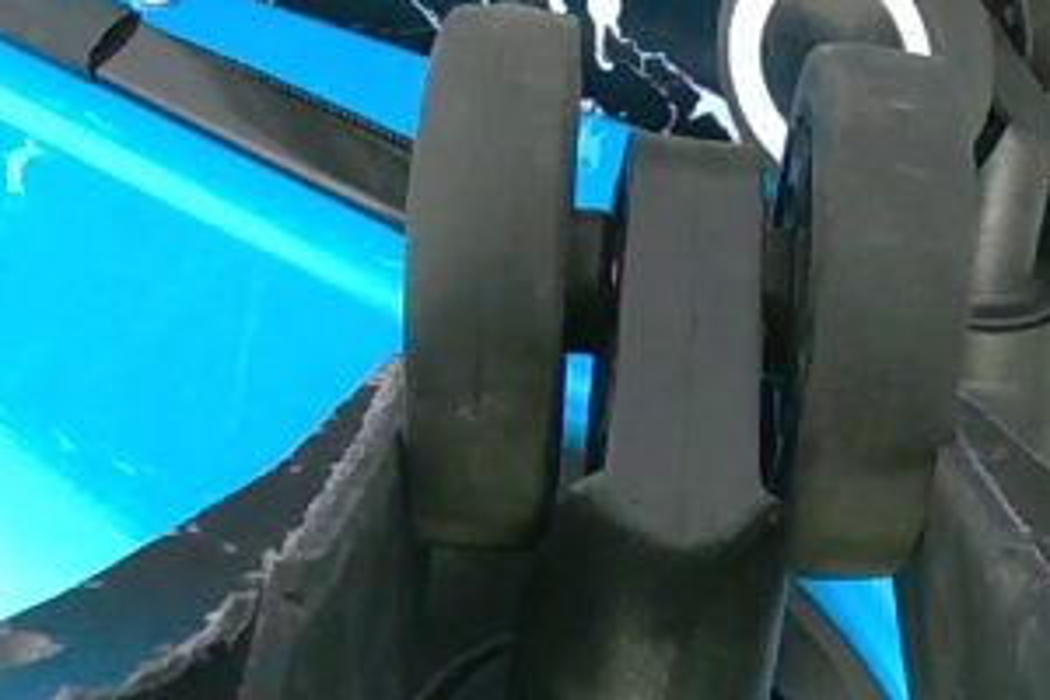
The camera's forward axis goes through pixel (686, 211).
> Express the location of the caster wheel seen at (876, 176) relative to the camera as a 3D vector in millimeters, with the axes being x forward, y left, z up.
117, -16, 3
